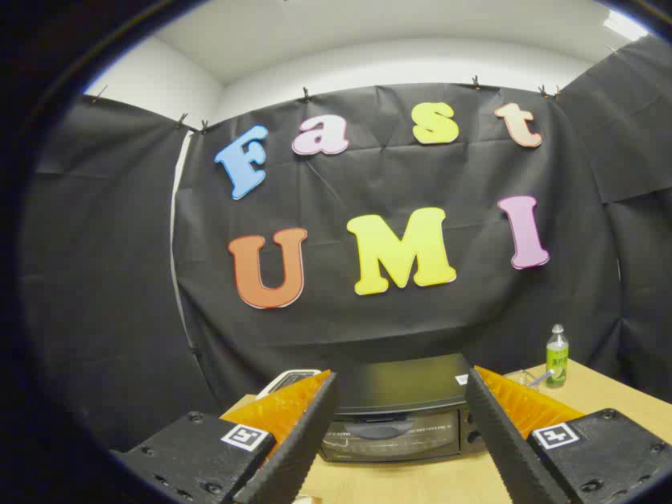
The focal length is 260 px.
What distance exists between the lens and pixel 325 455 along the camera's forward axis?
0.337 meters

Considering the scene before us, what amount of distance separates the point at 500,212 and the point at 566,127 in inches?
32.13

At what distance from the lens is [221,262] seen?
38.11 inches

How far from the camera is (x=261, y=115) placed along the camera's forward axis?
1.141m

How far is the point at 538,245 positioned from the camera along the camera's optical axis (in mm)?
739

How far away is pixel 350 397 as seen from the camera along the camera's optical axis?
0.404 meters

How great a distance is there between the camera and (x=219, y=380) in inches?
34.57

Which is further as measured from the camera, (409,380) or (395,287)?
(395,287)

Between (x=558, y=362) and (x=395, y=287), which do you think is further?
(x=395, y=287)

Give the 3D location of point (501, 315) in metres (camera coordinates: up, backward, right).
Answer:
(-0.242, -0.734, 0.549)

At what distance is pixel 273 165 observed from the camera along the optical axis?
1.044 meters

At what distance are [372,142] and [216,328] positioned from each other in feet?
3.377

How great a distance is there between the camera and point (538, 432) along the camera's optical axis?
43mm

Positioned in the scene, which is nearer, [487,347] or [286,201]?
[487,347]

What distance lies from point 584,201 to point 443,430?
3.768ft

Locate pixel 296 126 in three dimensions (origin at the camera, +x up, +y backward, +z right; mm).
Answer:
(661, -1086, -220)

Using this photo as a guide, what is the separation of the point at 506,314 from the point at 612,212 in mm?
760

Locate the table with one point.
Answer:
(414, 497)
